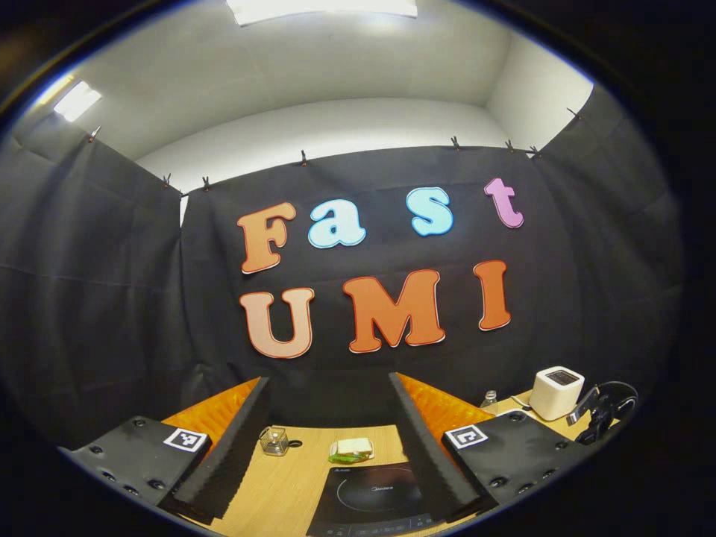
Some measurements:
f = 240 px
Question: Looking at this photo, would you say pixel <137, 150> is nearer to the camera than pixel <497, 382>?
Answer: no

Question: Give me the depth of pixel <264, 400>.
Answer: about 11.6 centimetres

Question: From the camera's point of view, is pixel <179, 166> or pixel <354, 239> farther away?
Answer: pixel <179, 166>

